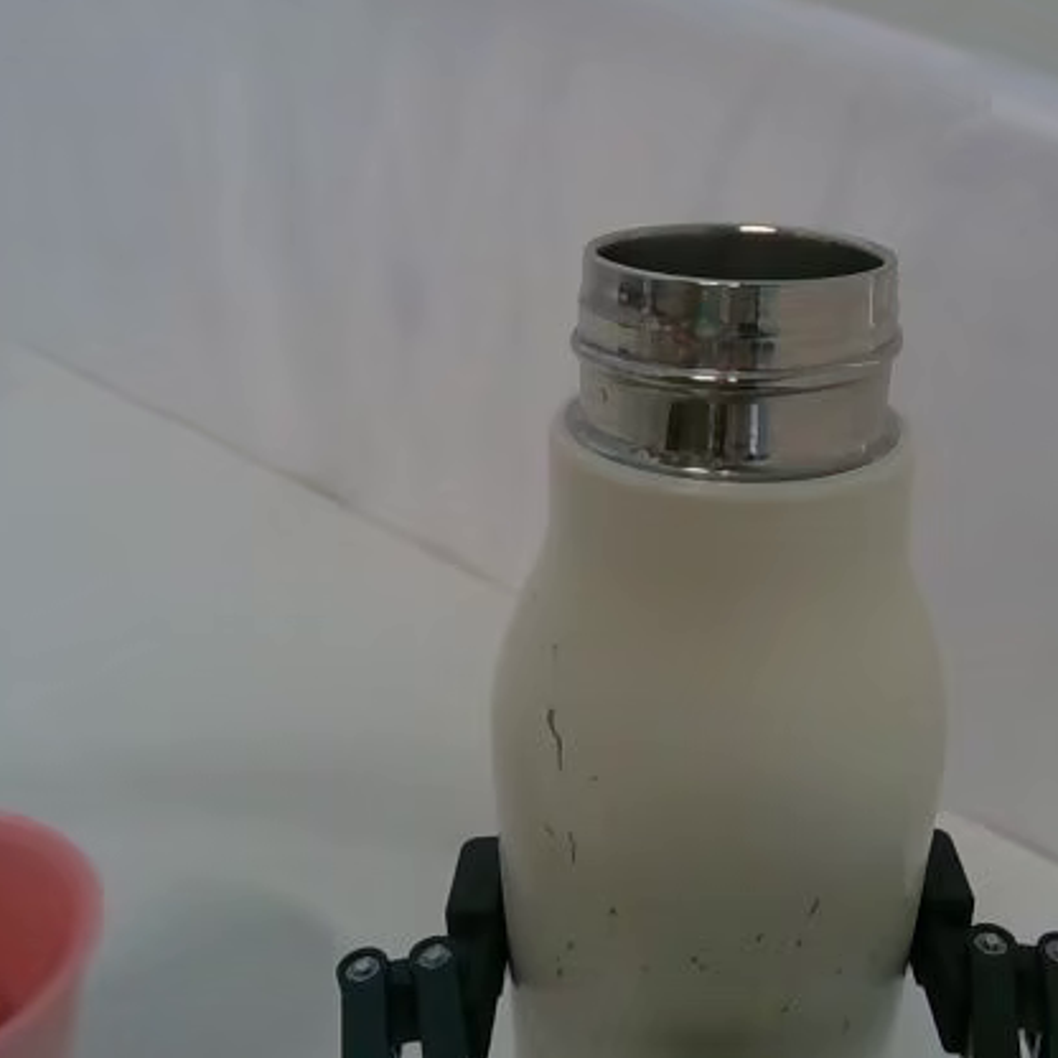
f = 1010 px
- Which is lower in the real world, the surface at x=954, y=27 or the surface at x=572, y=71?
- the surface at x=572, y=71
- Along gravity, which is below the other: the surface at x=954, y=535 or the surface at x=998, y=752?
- the surface at x=998, y=752
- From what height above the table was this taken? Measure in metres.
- 0.281 m
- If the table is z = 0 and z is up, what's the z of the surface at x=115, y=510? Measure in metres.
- 0.000 m
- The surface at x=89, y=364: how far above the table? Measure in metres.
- 0.016 m
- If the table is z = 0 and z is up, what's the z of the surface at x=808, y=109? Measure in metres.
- 0.263 m
